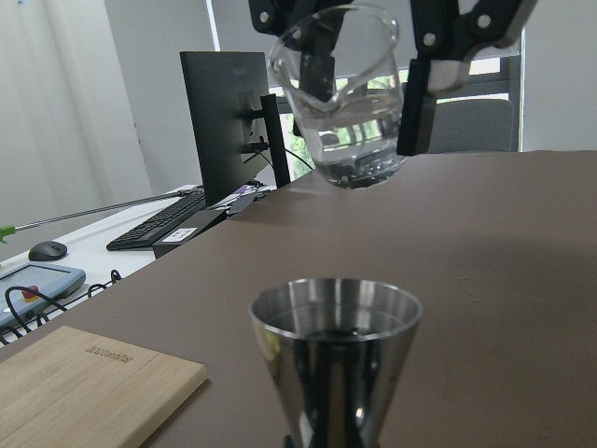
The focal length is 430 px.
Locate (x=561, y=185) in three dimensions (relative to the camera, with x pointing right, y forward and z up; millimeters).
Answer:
(514, 850, 81)

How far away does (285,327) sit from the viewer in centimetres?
13.4

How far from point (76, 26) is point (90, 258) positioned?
160.5 centimetres

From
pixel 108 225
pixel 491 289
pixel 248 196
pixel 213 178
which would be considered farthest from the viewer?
pixel 108 225

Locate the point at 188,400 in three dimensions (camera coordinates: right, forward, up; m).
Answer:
(-0.105, 0.415, -0.167)

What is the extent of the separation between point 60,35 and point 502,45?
2.596m

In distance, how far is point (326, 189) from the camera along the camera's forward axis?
1060 mm

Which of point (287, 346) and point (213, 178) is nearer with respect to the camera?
point (287, 346)

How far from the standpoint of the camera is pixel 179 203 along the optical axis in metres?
1.424

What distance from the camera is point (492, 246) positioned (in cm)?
63.6

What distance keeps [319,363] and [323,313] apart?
3.5cm

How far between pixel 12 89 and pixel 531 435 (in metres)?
2.828

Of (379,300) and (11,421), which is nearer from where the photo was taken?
(379,300)

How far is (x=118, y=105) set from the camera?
7.356 feet

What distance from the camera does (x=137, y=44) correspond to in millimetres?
2237

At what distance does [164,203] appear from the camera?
5.073 ft

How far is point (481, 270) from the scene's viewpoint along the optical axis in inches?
22.76

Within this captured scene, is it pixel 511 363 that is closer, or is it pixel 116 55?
pixel 511 363

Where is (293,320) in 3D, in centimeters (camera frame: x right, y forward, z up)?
(-0.2, 13.6, -2.9)

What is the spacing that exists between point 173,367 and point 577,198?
2.411 feet

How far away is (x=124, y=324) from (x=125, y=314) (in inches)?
1.18

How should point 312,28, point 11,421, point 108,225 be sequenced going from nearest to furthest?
point 312,28 → point 11,421 → point 108,225

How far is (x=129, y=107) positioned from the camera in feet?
7.267
